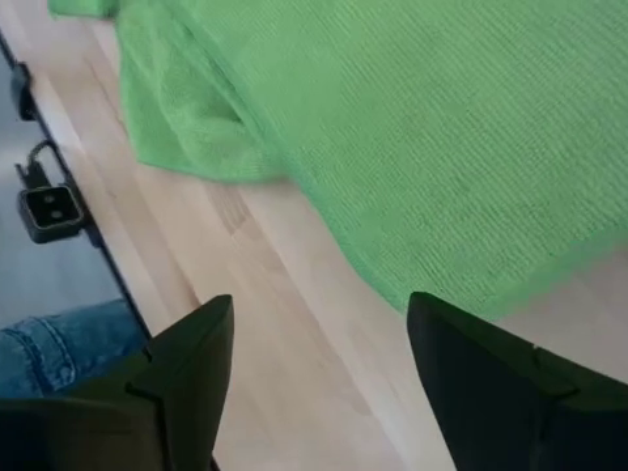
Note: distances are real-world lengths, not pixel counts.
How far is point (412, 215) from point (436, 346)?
0.094 m

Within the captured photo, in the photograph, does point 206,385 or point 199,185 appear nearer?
point 206,385

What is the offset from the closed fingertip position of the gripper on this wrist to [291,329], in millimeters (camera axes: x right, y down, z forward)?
(-16, 38, 152)

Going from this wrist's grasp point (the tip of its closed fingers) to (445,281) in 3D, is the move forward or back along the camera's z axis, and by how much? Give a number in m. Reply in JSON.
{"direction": "forward", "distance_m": 0.067}

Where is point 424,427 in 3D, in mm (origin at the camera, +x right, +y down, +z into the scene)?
(56, 97, 218)

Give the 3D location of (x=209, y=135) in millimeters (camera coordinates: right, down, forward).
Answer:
(-58, -56, 232)

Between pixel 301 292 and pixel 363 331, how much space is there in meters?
0.043

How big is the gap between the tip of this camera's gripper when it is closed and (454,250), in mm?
84

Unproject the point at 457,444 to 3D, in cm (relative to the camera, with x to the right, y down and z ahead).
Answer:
(2.8, 4.1, 8.5)

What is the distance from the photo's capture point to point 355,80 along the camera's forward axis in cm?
18.4

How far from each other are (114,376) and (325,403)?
21.4 centimetres

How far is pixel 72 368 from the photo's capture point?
2.392ft

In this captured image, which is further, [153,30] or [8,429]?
[153,30]

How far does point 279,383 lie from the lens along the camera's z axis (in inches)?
10.98

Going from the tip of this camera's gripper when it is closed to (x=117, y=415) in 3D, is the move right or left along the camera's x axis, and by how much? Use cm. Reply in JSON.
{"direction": "left", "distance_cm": 2.3}

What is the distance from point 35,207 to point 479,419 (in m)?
0.410

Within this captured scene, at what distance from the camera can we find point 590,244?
14.4cm

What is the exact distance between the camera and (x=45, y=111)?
412 millimetres

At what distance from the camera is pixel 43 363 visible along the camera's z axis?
69.0 cm

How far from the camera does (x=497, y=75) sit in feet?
0.512

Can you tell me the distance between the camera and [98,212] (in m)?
0.384

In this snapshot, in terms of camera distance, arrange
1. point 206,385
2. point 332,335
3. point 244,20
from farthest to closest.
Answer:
point 332,335, point 244,20, point 206,385

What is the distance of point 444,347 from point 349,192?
0.112 metres

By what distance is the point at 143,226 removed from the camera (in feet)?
1.119

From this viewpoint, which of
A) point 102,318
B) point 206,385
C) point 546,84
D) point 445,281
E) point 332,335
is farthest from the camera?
point 102,318

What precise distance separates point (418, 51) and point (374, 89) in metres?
0.022

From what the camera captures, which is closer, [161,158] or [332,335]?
[332,335]
